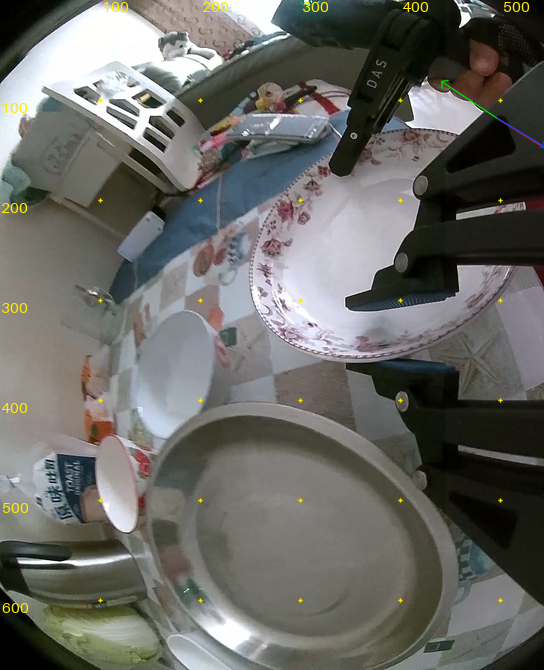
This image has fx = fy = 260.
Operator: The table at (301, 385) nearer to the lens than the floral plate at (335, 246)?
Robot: No
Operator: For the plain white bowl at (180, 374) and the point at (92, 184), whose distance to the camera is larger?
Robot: That would be the point at (92, 184).
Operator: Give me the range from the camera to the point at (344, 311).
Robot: The point at (344, 311) sits about 14.8 cm away.
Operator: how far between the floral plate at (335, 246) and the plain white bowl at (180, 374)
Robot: I get 18.5 cm.
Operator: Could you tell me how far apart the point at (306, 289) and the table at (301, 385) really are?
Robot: That's roughly 7.6 cm.
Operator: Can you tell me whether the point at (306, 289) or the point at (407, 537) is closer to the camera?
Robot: Should be the point at (407, 537).
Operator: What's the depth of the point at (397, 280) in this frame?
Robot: Looks like 8.3 cm.
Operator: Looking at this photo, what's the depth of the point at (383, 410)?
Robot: Maybe 16.1 cm.
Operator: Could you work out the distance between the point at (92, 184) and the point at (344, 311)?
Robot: About 64.6 cm, straight-line.
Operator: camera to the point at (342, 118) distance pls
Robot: About 30.1 cm from the camera.
